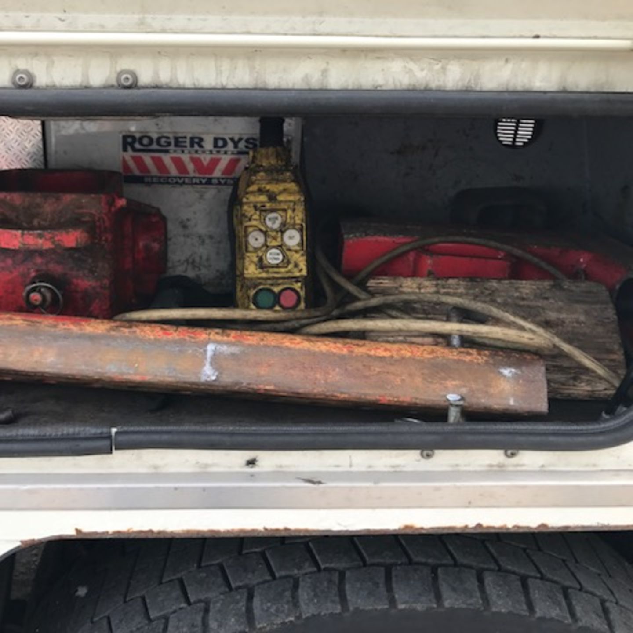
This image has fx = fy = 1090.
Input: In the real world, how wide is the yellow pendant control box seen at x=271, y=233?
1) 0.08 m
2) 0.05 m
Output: 1
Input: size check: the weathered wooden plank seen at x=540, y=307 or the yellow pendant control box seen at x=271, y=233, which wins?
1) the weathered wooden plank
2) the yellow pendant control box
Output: 1
